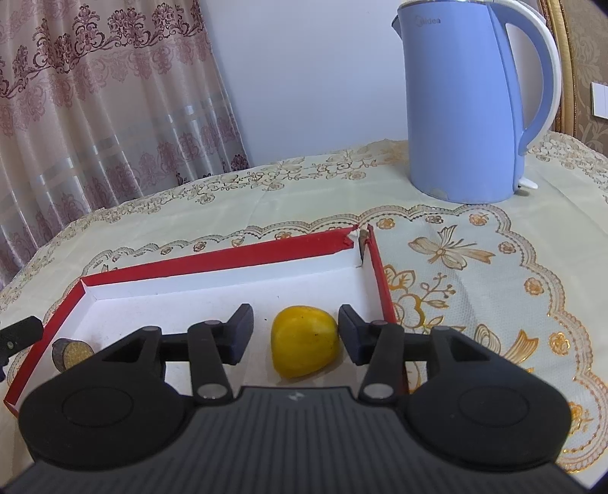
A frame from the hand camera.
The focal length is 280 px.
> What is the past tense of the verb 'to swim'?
It is 'swam'.
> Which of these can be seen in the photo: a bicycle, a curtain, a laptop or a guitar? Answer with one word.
Curtain
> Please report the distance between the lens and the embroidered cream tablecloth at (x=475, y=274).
The embroidered cream tablecloth at (x=475, y=274) sits about 0.183m away.
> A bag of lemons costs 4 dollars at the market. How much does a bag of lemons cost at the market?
A bag of lemons costs 4 dollars.
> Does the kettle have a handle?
Yes, it does.
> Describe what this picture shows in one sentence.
A black gripper is in front of a shallow red and white box holding a round yellow object, on a table with a patterned cloth and a blue kettle.
